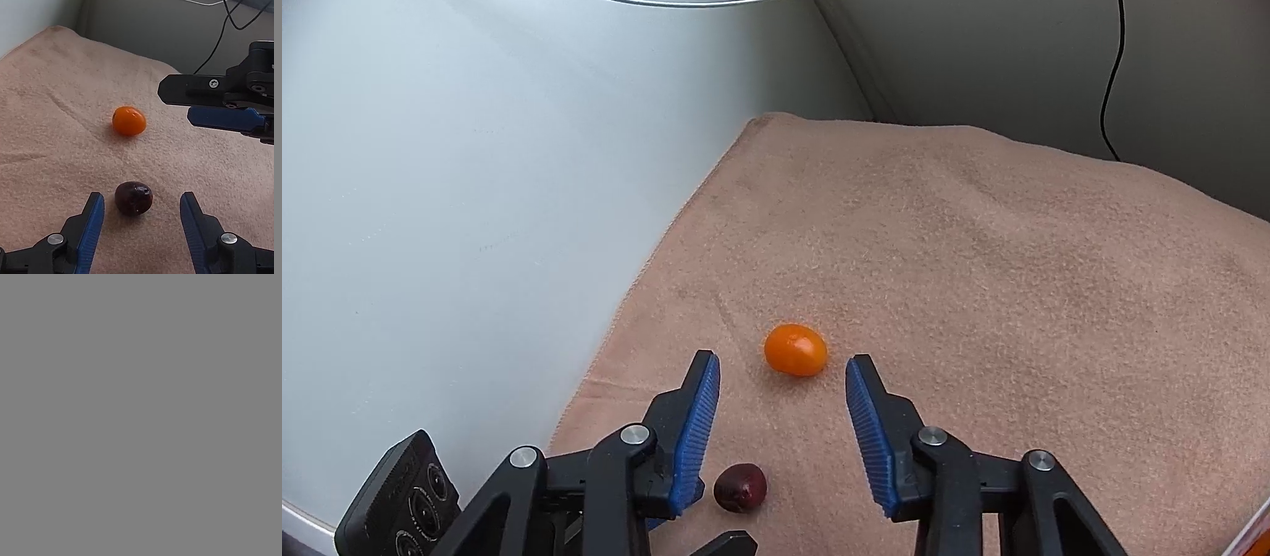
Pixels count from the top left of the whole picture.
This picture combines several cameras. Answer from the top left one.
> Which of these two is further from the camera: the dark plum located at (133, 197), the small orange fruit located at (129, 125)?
The small orange fruit.
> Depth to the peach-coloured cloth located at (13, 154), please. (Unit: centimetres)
13 centimetres.
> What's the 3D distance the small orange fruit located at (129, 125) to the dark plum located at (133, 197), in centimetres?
7 centimetres.
